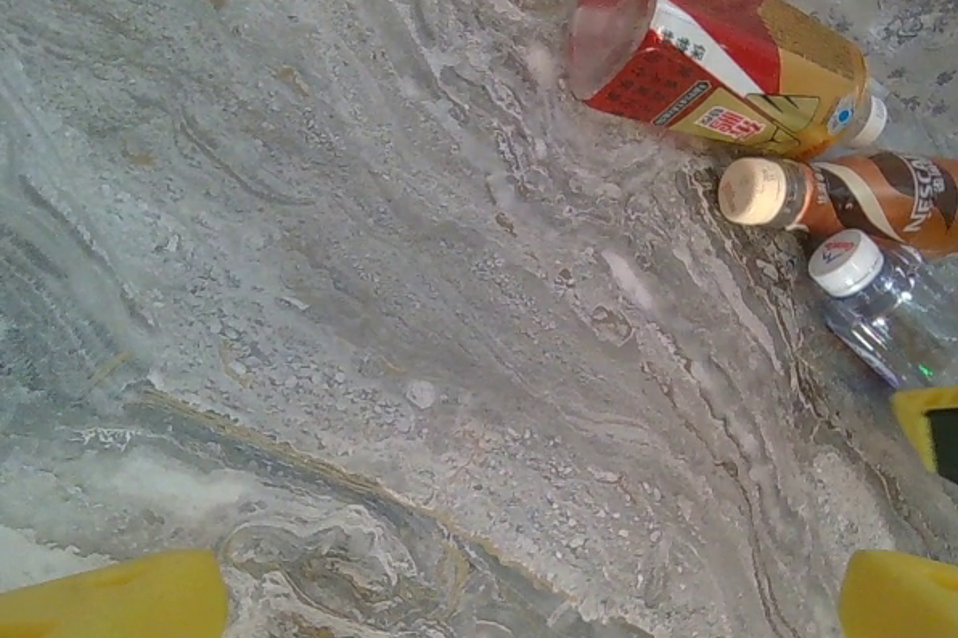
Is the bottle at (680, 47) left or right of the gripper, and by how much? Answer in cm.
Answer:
From here, 6.1 cm right.
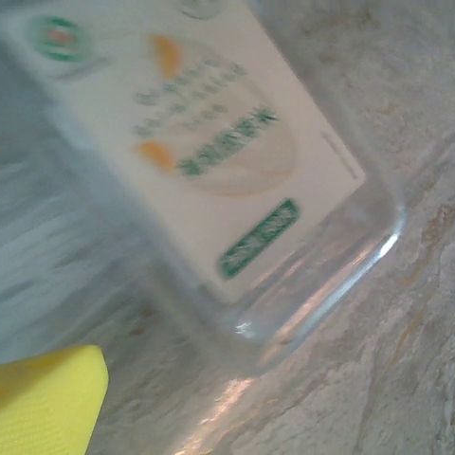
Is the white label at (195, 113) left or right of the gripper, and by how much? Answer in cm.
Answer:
From here, 2.5 cm left.
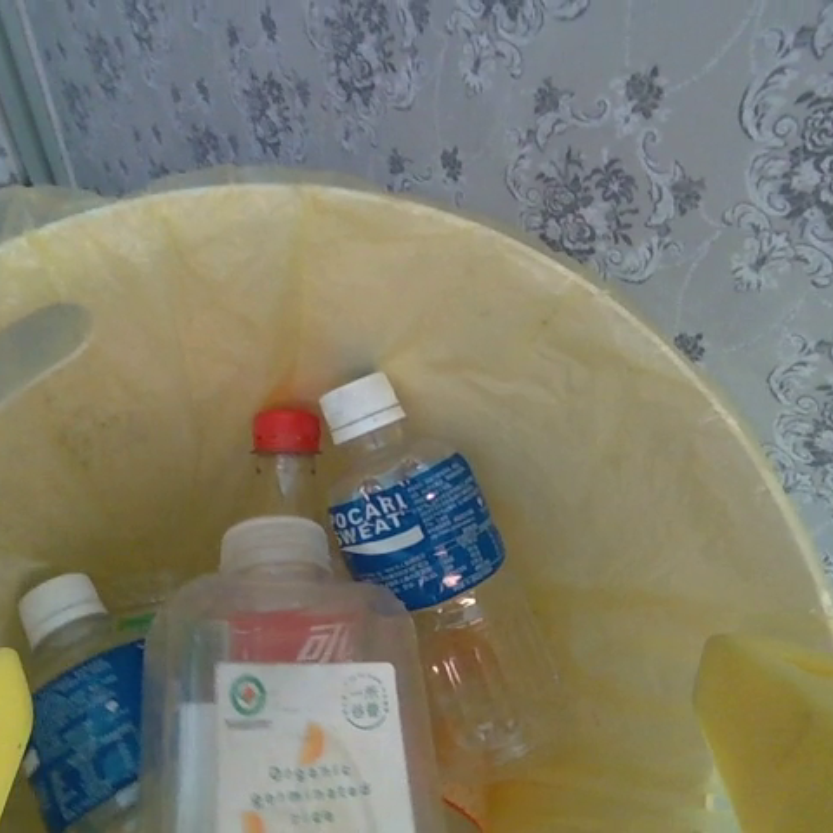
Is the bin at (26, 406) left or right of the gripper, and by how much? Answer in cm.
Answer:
From here, 11.3 cm left.
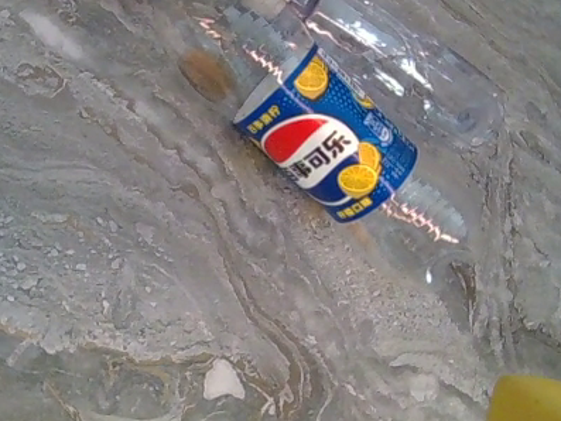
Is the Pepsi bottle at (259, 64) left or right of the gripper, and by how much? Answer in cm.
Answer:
From here, 2.1 cm right.
